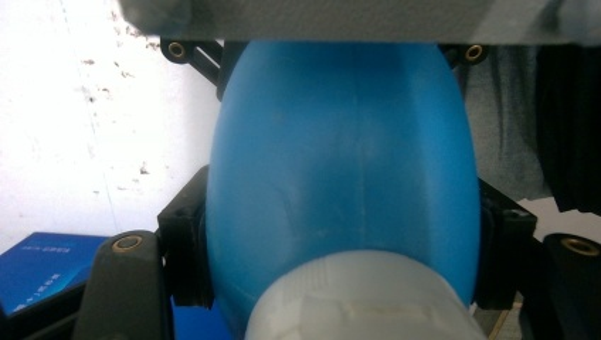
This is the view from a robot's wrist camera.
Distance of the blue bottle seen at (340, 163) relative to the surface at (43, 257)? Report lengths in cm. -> Best guess: 35.3 centimeters.
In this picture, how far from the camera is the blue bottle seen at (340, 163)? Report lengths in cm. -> Looks like 6.0 centimeters.
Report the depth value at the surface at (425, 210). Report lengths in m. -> The surface at (425, 210) sits about 0.061 meters away.
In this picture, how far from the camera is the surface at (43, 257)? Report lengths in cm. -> Depth: 29.1 centimeters.
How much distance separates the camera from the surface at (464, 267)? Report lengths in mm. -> Approximately 66 millimeters.
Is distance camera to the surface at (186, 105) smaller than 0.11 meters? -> No.
